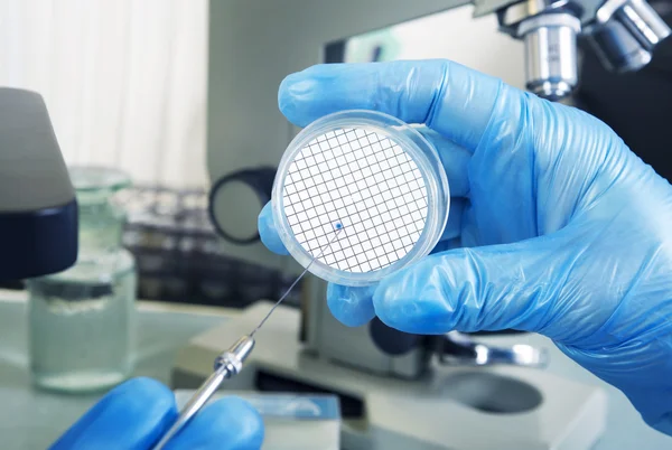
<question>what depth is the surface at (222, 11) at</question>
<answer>around 39 centimeters</answer>
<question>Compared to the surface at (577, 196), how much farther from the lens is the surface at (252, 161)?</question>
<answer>around 9 centimeters</answer>
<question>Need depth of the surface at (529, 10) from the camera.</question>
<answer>around 32 centimeters</answer>
